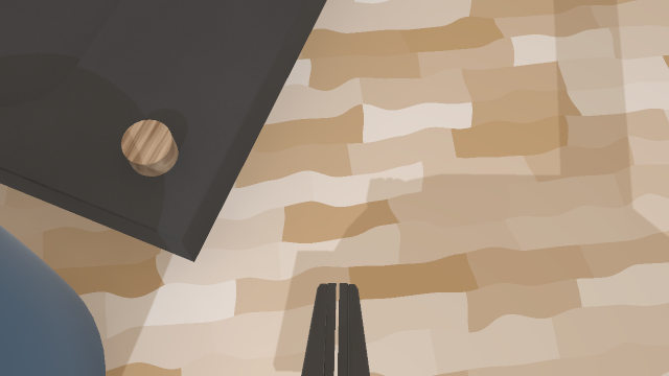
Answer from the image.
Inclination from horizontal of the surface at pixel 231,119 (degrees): 0
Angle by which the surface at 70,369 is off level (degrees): 88
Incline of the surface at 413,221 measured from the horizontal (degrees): 0
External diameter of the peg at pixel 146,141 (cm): 1.3
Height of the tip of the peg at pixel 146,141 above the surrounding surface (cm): 0.8
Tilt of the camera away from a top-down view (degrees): 23
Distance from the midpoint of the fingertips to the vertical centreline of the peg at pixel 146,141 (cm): 6.5
